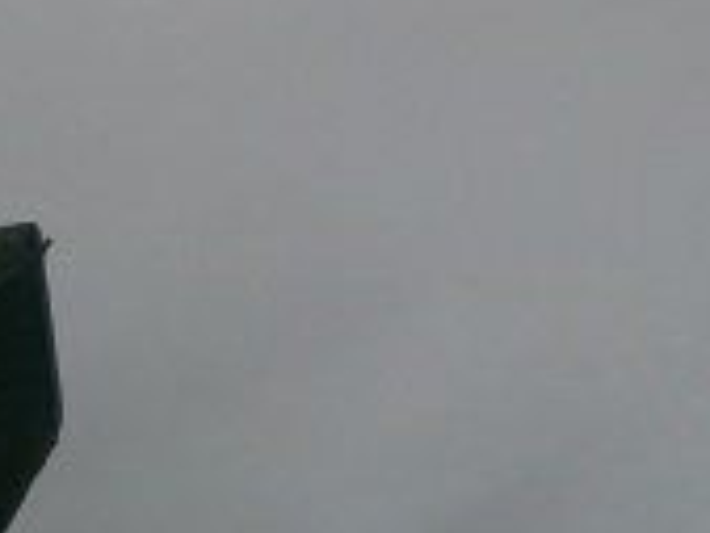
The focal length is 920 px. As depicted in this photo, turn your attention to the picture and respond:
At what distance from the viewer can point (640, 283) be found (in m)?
0.222

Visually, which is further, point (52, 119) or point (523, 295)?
point (52, 119)

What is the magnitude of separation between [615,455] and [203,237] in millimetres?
111

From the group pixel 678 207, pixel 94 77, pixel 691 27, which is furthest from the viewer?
pixel 691 27

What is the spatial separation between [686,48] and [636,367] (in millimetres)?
151

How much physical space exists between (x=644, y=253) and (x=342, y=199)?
0.261ft

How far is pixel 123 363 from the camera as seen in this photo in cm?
20.1

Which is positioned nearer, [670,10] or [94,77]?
[94,77]

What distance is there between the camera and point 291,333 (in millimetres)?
208

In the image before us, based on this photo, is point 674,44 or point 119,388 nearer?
point 119,388

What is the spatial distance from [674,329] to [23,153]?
17.7 cm

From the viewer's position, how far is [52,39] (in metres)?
0.296

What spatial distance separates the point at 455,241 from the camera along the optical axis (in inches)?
9.12

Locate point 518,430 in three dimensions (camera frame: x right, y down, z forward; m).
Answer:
(0.034, 0.034, 0.191)

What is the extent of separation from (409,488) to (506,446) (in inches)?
0.88

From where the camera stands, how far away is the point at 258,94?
27.7 centimetres

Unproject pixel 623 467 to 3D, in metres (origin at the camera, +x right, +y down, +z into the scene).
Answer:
(0.054, 0.040, 0.184)

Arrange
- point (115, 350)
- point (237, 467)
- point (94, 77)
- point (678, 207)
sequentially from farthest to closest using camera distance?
point (94, 77), point (678, 207), point (115, 350), point (237, 467)

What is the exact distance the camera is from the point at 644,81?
0.289 metres

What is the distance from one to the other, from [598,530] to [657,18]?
0.211 m

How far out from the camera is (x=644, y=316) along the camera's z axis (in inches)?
8.45

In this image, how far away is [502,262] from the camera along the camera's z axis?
8.93 inches

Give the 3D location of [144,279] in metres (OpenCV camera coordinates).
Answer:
(-0.049, 0.003, 0.219)
